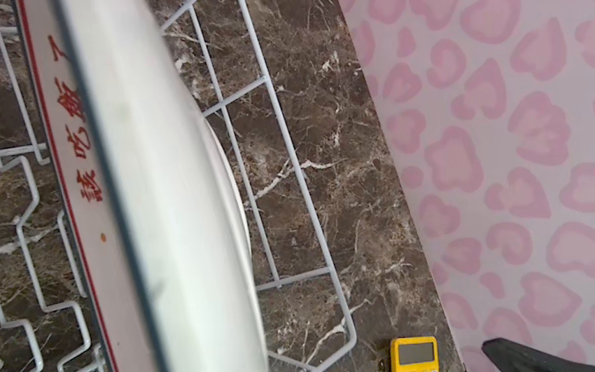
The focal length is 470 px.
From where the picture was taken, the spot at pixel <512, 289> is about 676 millimeters away.
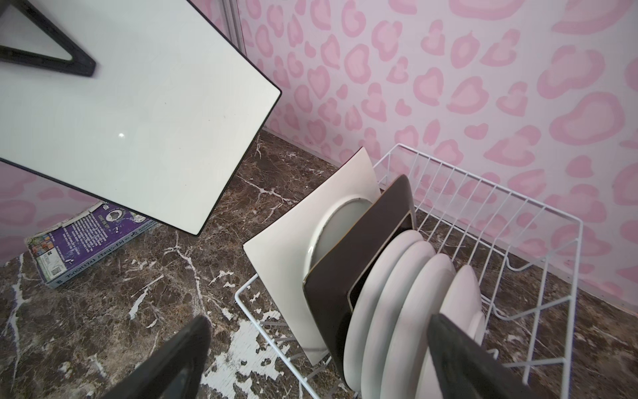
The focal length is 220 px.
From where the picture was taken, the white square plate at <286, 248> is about 232 millimeters away.
